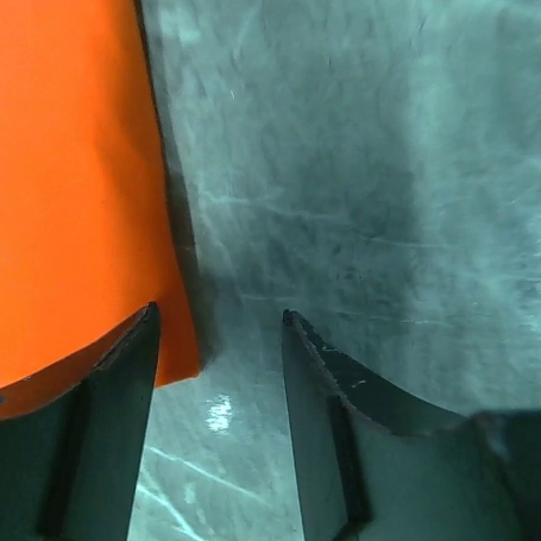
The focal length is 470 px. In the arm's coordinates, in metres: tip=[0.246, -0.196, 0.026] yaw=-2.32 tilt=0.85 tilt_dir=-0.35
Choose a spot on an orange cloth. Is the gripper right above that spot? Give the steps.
Orange cloth: at (14, 222)
Spot straight below the gripper: (238, 311)
Gap right in the picture ≈ -0.086 m
Gap up in the picture ≈ 0.029 m
Picture right, in the arm's axes = (cos(yaw), sin(yaw)) = (cos(-2.32), sin(-2.32)) = (-0.681, -0.732)
Picture up, in the arm's axes = (-sin(yaw), cos(yaw)) = (0.732, -0.681)
Move = gap right × picture right + gap up × picture up = -0.086 × (-0.681, -0.732) + 0.029 × (0.732, -0.681) = (0.080, 0.043) m
New position = tip + move = (0.246, -0.196) + (0.080, 0.043) = (0.326, -0.153) m
Distance to move = √(0.080² + 0.043²) = 0.091 m
Lined up (within 0.02 m)? 0.091 ≥ 0.02, so no
